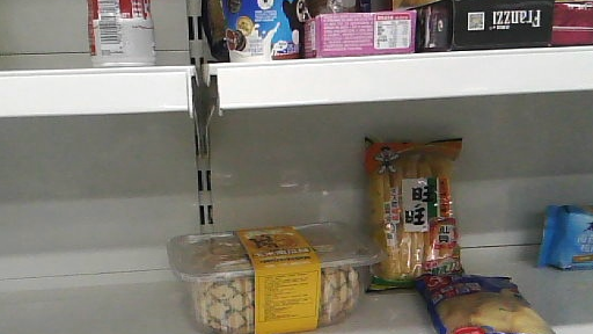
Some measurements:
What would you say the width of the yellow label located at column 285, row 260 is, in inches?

About 3 in.

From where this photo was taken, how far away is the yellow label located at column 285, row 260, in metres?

About 0.62 m.

